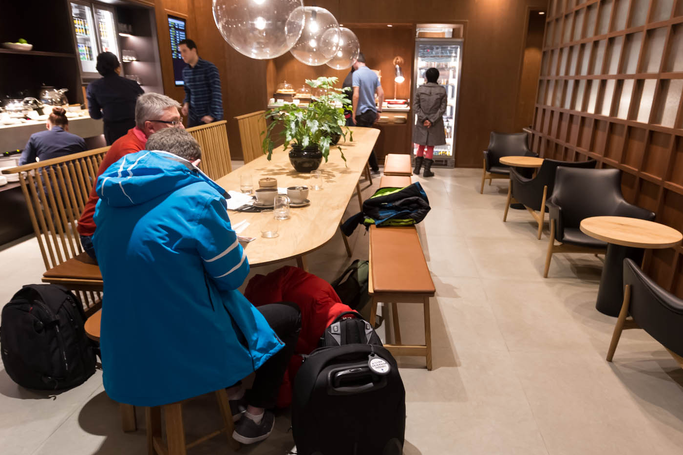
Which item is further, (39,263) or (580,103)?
(580,103)

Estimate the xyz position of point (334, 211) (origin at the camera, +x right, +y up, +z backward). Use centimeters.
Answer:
(-3, 8, -238)

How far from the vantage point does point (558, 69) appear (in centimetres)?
549

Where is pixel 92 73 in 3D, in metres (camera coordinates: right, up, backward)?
(-2.74, 1.70, -5.28)

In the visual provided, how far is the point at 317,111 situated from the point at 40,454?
2303 millimetres

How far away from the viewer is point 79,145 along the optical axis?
407 cm

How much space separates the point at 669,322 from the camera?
194 cm

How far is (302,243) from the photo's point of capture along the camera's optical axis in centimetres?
194

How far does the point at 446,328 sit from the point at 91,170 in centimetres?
224

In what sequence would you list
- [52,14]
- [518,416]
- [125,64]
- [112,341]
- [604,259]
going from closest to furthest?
1. [112,341]
2. [518,416]
3. [604,259]
4. [52,14]
5. [125,64]

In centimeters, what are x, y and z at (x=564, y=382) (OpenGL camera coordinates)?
(114, -79, -223)

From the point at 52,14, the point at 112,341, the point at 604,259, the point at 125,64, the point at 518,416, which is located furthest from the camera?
the point at 125,64

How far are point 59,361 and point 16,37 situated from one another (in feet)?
13.7

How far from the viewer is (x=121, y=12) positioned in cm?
613

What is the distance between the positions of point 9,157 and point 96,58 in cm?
159

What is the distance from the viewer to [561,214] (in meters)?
3.33

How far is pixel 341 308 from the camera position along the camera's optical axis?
80.2 inches

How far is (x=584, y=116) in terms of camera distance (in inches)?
176

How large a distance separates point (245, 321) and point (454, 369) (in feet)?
4.28

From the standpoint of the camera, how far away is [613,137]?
3.90 meters

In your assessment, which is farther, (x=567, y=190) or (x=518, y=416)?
(x=567, y=190)

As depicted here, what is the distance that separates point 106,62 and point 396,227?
315cm

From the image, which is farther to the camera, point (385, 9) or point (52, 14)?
point (385, 9)
